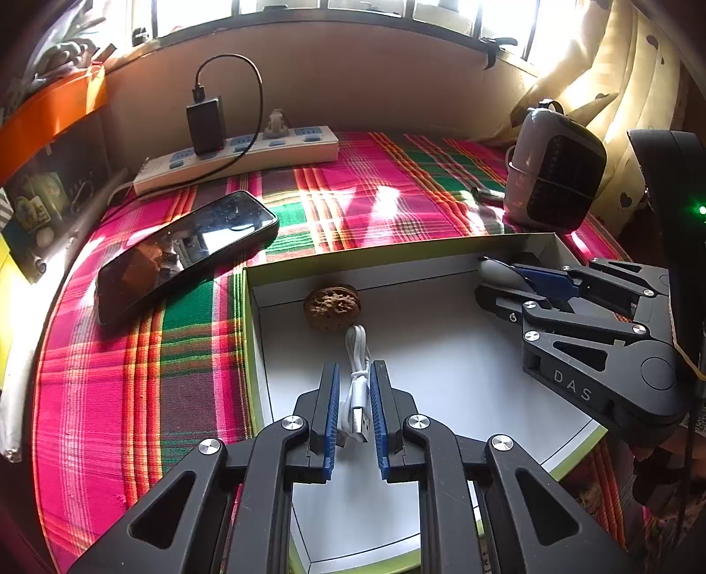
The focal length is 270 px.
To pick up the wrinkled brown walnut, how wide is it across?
~0.030 metres
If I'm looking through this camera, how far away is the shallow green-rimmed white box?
~0.149 metres
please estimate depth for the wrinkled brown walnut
~0.135 metres
